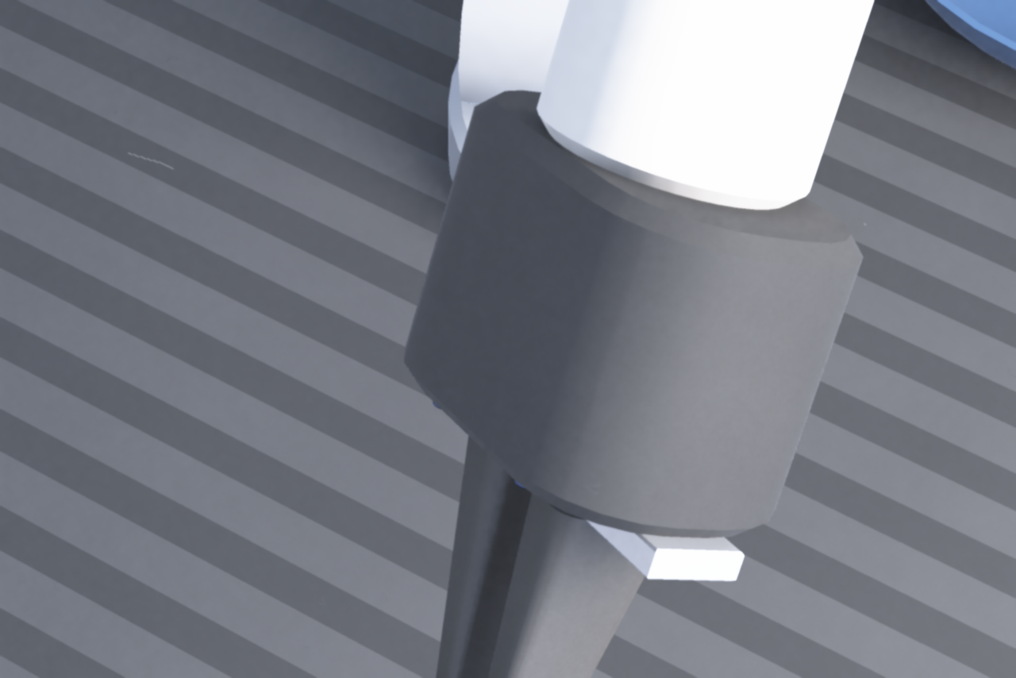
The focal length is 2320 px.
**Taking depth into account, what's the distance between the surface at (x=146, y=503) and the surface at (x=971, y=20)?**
32.1 cm

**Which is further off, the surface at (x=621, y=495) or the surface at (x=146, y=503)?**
the surface at (x=146, y=503)

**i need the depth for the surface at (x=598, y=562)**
43.9 cm

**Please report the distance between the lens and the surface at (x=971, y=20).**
79.0 cm

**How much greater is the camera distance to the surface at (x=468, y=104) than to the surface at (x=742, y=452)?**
37.0 cm

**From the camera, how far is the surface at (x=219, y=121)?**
82.1 cm

